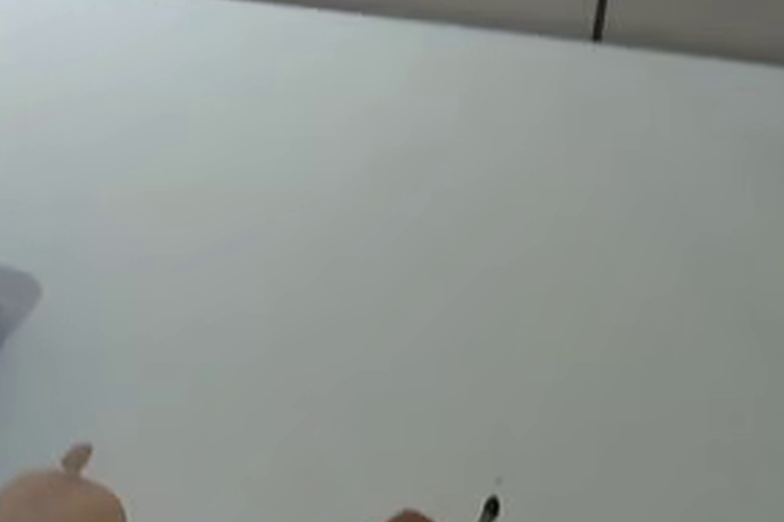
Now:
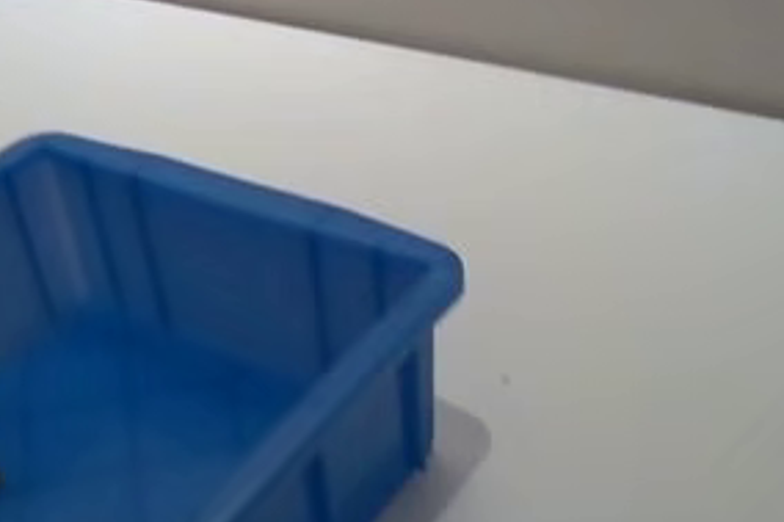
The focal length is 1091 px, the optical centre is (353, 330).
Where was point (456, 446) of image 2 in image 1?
[7, 300]
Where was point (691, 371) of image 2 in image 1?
[229, 213]
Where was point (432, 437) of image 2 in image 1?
out of view
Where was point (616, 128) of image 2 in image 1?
[172, 23]
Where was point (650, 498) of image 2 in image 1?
[187, 318]
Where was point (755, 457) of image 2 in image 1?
[281, 274]
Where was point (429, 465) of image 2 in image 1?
out of view
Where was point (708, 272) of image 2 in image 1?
[248, 133]
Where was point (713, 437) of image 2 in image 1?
[246, 263]
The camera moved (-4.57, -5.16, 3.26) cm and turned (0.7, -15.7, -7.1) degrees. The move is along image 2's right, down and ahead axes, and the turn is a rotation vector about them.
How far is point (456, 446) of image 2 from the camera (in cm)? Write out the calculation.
In image 1: (7, 300)
Lens distortion: small
With the camera's turn undone = (7, 300) rotated by (-0.7, 15.7, 7.1) degrees = (321, 292)
Parallax in y = 292 - 446 = -154 px
Pixels from centre = 292 - 330 = -38 px
Depth = (focal length * move down - pixels from centre * move ahead) / parallax = (1091 * (-5.16) - (-38) * 3.26) / (-154) = (-5629.56 - (-123.88)) / (-154) = -5505.68 / (-154) = 35.8 cm
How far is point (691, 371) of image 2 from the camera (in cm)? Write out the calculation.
In image 1: (229, 213)
Lens distortion: small
With the camera's turn undone = (229, 213) rotated by (-0.7, 15.7, 7.1) degrees = (544, 230)
Parallax in x = 544 - 691 = -147 px
Pixels from centre = 544 - 353 = 191 px
Depth = (focal length * move right - pixels from centre * move ahead) / parallax = (1091 * (-4.57) - 191 * 3.26) / (-147) = (-4985.87 - 622.66) / (-147) = -5608.53 / (-147) = 38.2 cm
